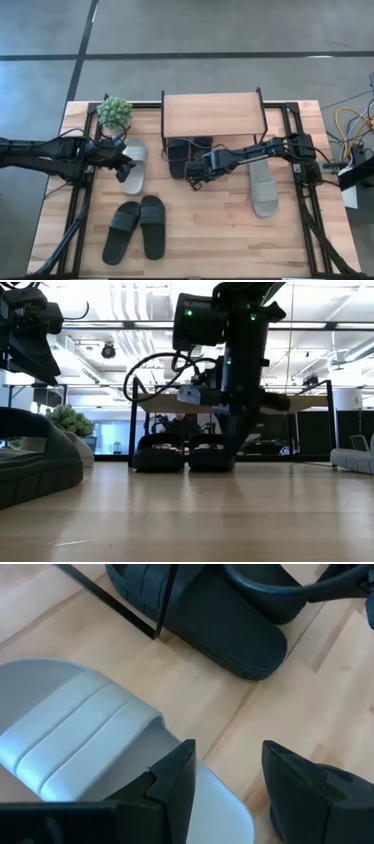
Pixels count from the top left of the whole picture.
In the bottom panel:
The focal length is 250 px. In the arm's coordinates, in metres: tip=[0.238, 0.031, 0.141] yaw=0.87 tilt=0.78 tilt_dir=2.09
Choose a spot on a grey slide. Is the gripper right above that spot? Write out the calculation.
Grey slide: pixel (64, 732)
Going straight down, the gripper lands at: (168, 779)
Gap right in the image ≈ -0.085 m
Gap up in the image ≈ 0.024 m
Image right, in the arm's axes = (cos(yaw), sin(yaw)) = (cos(0.87), sin(0.87)) = (0.645, 0.764)
Image up, in the arm's axes = (-sin(yaw), cos(yaw)) = (-0.764, 0.645)
Move = gap right × image right + gap up × image up = -0.085 × (0.645, 0.764) + 0.024 × (-0.764, 0.645) = (-0.073, -0.049) m
New position = tip + move = (0.238, 0.031) + (-0.073, -0.049) = (0.165, -0.018) m
Distance to move = √((-0.073)² + (-0.049)²) = 0.088 m
Lined up (within 0.02 m)? 0.088 ≥ 0.02, so no
